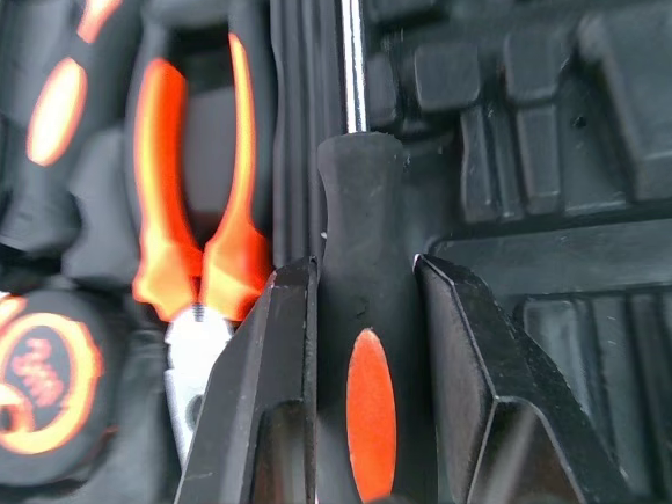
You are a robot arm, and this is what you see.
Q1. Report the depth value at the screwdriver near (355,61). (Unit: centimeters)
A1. 12.9 centimeters.

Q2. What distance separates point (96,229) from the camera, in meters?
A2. 0.150 meters.

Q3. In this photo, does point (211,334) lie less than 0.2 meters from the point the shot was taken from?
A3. Yep.

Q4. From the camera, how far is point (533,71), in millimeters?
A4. 115 millimeters.

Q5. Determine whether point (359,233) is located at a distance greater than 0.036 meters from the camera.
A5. Yep.

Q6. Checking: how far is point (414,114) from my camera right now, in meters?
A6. 0.126 meters.

